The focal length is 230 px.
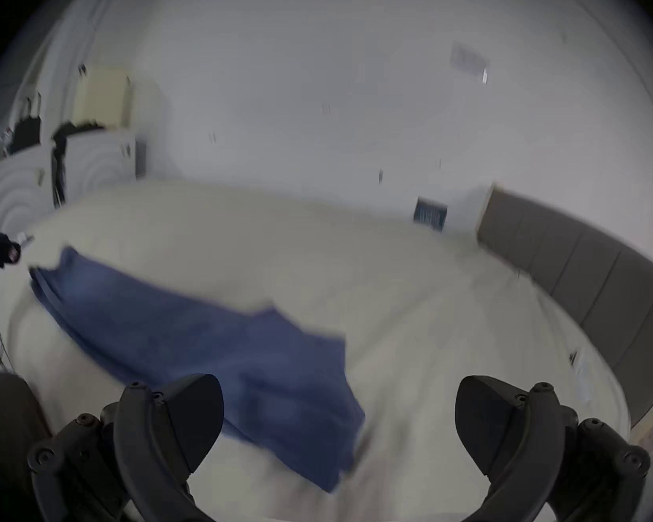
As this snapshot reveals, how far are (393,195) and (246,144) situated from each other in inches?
33.32

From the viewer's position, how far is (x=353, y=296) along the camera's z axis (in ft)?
1.293

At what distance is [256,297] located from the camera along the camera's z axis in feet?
1.151

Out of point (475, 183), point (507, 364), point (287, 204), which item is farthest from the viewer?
point (475, 183)

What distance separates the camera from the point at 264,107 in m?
1.007

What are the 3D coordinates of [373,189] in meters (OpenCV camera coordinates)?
(0.242, -0.377, 1.120)

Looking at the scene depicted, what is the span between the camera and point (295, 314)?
0.333 m

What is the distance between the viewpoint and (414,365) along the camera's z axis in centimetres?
27.4

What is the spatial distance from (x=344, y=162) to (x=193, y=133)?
3.136 ft

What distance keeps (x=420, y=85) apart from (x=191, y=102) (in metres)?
1.314

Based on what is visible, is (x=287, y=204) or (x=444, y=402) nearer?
(x=444, y=402)

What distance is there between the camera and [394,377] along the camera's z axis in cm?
25.5

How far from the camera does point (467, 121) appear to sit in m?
0.881

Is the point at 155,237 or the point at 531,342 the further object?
the point at 155,237

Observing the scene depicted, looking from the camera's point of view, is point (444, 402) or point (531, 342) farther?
point (531, 342)

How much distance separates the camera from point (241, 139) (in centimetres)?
109.4

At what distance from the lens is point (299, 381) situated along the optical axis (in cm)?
22.1

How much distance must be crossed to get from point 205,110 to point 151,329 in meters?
1.358

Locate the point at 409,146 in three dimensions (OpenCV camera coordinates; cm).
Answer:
(40.9, -58.7, 100.2)

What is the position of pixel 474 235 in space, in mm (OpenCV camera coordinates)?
(788, -149, 1028)

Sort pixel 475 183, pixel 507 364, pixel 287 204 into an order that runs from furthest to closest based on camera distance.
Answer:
pixel 475 183, pixel 287 204, pixel 507 364

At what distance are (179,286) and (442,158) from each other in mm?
1219

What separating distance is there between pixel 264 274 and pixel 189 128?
131.6cm
